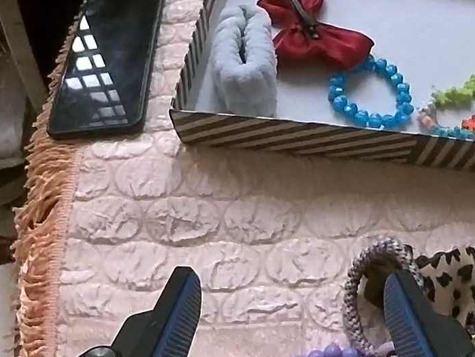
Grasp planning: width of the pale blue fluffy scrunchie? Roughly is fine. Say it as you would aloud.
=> Thirty-eight millimetres
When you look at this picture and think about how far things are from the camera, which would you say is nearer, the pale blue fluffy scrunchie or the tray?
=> The pale blue fluffy scrunchie
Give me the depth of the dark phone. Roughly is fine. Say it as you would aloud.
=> Two hundred eighty-seven millimetres
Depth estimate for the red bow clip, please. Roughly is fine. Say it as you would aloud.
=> Two hundred ninety-six millimetres
